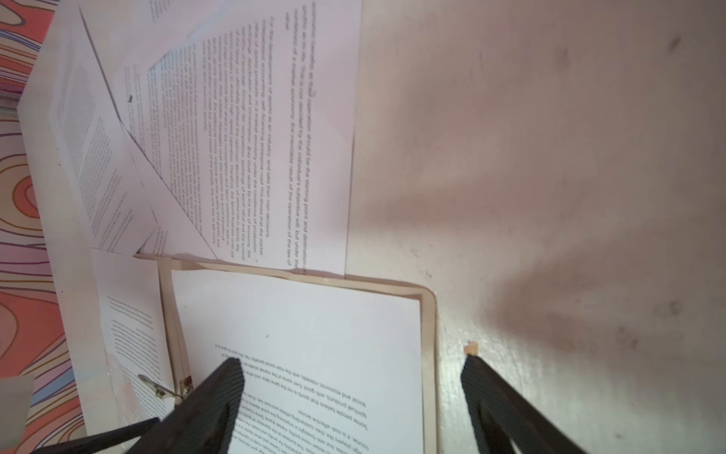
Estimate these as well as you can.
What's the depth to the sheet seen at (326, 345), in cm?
about 15.8 centimeters
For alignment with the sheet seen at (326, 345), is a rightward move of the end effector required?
no
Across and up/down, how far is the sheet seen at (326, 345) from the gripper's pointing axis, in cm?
1.3 centimeters left, then 4.6 centimeters down
